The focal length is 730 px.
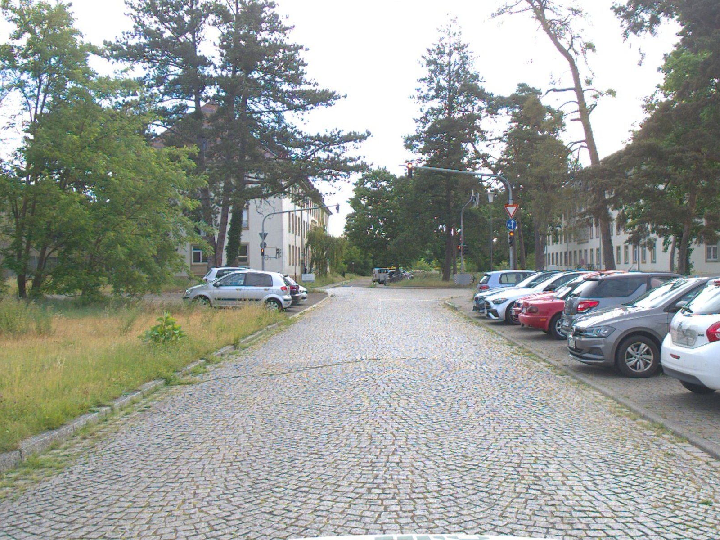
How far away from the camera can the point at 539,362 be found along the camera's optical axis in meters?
12.6

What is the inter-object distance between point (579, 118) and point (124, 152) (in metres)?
25.7

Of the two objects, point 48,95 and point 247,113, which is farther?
point 247,113

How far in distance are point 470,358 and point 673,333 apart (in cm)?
432

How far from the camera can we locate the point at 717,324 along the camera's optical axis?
312 inches

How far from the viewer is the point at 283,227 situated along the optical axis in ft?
246

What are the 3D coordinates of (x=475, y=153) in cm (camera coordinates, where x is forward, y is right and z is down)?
(6376, 1019, -982)

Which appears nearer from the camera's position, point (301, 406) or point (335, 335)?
point (301, 406)

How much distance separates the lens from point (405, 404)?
825cm

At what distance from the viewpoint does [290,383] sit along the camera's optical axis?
33.4 feet

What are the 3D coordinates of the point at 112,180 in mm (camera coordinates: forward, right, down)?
(23191, -7758, -2677)

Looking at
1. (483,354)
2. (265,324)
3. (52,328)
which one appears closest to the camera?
(483,354)

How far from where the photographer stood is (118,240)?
23245 millimetres

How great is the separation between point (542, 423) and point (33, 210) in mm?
24646

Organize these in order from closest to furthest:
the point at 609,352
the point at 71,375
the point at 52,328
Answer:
the point at 71,375
the point at 609,352
the point at 52,328

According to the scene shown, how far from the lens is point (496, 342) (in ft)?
52.1

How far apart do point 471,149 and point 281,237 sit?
21146 millimetres

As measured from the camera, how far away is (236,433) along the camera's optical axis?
717cm

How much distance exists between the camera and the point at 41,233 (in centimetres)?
2380

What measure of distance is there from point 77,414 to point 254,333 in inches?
413

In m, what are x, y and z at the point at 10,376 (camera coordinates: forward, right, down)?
(10.34, -4.85, 1.41)

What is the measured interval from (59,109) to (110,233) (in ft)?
25.4

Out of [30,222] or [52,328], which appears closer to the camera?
[52,328]
